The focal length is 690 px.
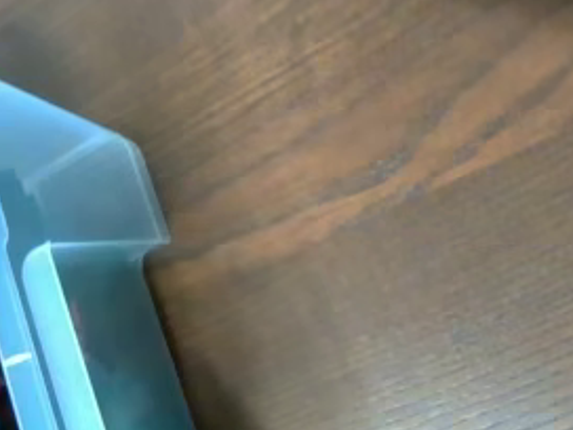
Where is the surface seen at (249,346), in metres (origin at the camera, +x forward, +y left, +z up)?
(0.334, 0.018, -0.064)

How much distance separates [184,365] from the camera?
34.9cm

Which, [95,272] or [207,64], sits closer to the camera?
[95,272]

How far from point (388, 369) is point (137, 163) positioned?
0.551 feet

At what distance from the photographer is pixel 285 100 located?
33.5 centimetres

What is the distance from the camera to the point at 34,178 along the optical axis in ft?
0.966

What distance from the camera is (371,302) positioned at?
0.310m

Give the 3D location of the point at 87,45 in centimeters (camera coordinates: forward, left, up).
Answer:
(39.0, 11.2, 9.6)

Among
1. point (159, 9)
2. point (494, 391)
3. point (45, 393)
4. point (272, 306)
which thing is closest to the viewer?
point (45, 393)

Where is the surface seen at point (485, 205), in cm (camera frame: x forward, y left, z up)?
(29.2, -8.6, 0.4)

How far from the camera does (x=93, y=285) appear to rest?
12.28 inches

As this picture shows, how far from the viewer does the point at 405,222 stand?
0.306 metres

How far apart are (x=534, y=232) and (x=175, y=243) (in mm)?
177

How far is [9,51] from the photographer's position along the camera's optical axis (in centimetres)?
41.4

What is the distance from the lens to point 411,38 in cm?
31.0

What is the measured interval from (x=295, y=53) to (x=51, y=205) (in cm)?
13.4

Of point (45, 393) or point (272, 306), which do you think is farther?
point (272, 306)

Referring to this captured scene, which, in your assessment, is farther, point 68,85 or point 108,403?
point 68,85

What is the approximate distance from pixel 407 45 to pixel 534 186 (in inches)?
3.39

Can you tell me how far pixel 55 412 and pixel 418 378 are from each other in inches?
6.03

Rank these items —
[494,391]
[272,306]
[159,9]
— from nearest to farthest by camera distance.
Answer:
1. [494,391]
2. [272,306]
3. [159,9]

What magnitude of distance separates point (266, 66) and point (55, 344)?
17.1 centimetres

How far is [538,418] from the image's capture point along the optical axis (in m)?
0.277
